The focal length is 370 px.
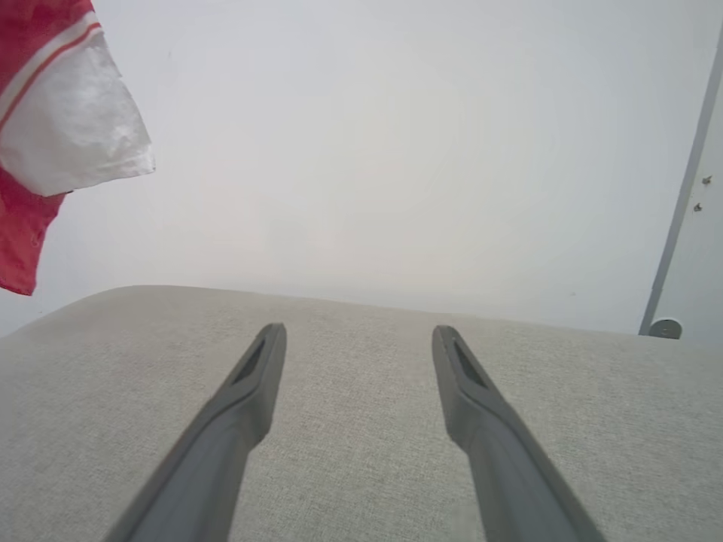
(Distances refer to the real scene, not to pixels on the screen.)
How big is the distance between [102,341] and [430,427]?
38.6 centimetres

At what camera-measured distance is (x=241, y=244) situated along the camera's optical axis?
752 millimetres

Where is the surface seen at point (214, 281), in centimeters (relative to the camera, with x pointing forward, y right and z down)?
(81.7, -32.6, 2.2)

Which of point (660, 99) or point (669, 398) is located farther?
point (660, 99)

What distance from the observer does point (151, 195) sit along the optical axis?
78.1cm

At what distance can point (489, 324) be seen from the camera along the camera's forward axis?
0.410 metres

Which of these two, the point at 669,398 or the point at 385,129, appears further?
the point at 385,129

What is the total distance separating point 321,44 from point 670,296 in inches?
25.96

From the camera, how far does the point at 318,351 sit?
35.7 centimetres

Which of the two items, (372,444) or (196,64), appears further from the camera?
(196,64)

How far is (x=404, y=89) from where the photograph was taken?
0.543 meters

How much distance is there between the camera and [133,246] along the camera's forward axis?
0.862 metres

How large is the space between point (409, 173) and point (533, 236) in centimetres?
20.9

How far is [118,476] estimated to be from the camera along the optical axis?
0.237 metres

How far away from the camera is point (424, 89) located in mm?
535

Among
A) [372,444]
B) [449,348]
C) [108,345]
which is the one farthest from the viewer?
[108,345]

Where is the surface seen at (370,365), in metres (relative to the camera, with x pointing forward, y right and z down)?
(0.331, 0.008, 0.086)

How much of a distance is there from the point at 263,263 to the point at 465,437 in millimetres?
709

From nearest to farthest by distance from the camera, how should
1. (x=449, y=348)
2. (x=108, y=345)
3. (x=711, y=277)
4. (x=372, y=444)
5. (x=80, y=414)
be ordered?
(x=449, y=348) → (x=372, y=444) → (x=80, y=414) → (x=108, y=345) → (x=711, y=277)

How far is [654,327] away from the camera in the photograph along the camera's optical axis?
0.606 m

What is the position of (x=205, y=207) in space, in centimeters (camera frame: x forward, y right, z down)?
(74.5, -31.1, -12.6)

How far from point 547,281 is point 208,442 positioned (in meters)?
0.598

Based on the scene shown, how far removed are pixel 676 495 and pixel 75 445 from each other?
405 mm
